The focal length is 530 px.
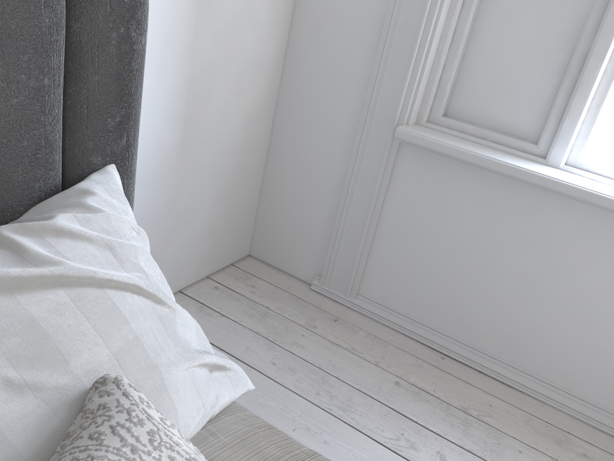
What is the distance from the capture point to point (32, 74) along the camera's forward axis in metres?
0.74

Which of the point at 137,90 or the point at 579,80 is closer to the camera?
the point at 137,90

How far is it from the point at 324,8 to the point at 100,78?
142cm

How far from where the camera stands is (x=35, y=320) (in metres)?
0.67

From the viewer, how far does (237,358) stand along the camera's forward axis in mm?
1869

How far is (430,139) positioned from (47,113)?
1.39 metres

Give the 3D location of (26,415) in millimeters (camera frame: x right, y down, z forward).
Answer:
(-325, 216, 616)

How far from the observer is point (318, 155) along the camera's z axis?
2.25m

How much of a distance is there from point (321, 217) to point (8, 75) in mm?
1680

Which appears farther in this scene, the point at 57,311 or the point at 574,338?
the point at 574,338

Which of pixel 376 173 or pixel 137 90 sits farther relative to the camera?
pixel 376 173

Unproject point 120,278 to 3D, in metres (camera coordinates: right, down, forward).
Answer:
(-0.26, 0.07, 0.75)

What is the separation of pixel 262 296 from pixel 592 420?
4.38 feet

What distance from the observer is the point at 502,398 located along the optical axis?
1972mm

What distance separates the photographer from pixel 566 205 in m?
1.82

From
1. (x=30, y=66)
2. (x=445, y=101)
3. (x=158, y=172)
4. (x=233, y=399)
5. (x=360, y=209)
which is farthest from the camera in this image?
(x=360, y=209)

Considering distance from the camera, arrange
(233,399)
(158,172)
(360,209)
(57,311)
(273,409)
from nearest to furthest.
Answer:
(57,311) → (233,399) → (273,409) → (158,172) → (360,209)

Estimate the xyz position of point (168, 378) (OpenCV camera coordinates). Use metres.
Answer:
(-0.20, 0.21, 0.76)

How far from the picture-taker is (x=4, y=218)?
2.58 ft

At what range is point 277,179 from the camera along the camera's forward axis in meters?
2.38

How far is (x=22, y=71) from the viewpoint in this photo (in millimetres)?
724

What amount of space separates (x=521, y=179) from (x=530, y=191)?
0.35 ft

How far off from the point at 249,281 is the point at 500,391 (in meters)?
1.11
